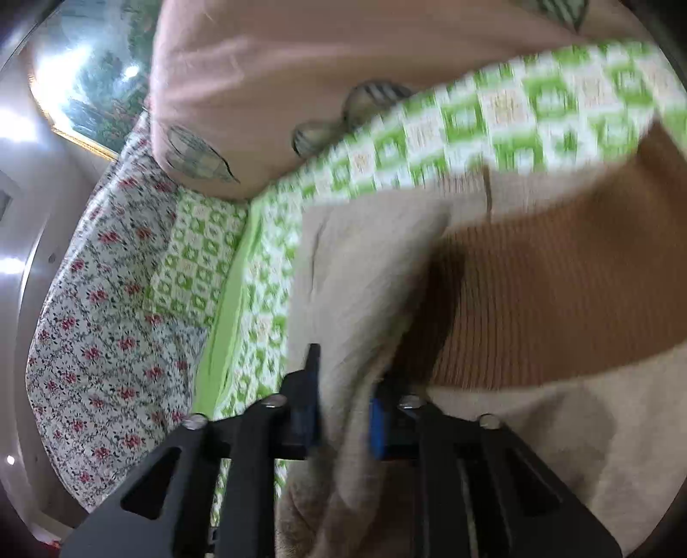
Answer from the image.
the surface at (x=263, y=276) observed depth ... 35.4 cm
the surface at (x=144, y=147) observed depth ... 46.5 cm
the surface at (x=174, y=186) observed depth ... 54.0 cm
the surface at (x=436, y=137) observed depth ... 17.1 cm
